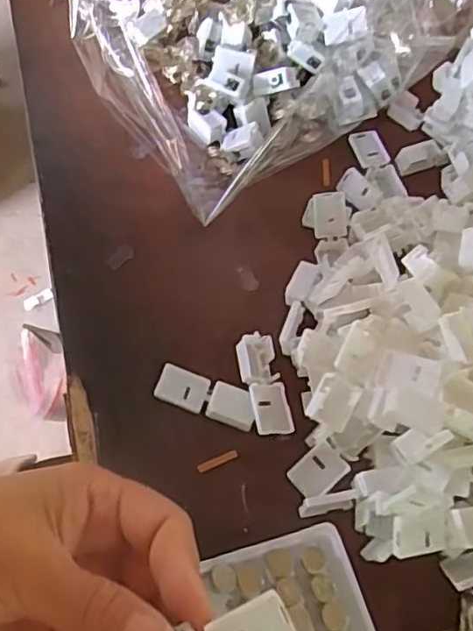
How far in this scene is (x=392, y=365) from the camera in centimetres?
31.6

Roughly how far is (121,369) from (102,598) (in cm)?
14.9

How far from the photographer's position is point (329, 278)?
360mm

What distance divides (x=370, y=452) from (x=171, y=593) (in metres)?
0.152

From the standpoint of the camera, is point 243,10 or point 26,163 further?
point 26,163

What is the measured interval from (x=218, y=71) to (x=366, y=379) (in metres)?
0.220

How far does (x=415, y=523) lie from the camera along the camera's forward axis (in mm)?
305

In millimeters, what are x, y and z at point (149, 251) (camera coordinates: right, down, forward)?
(-55, -40, 374)

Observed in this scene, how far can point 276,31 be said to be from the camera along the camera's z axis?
0.413 metres

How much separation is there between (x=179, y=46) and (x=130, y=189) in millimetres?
119

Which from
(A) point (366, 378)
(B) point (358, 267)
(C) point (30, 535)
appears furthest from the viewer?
(B) point (358, 267)

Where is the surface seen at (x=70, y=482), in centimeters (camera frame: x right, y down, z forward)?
(-6.6, 6.5, 23.9)

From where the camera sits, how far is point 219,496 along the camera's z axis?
321 mm

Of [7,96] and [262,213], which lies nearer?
[262,213]

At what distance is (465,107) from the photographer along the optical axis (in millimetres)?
416

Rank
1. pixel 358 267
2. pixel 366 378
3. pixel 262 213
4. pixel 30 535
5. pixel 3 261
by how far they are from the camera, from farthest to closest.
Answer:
pixel 3 261
pixel 262 213
pixel 358 267
pixel 366 378
pixel 30 535

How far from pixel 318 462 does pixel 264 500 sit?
0.034m

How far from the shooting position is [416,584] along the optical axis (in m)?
0.319

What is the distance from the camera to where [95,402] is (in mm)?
328

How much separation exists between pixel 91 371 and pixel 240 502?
0.105 metres

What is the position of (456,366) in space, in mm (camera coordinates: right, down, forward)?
(104, 23, 310)

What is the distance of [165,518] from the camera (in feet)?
0.777
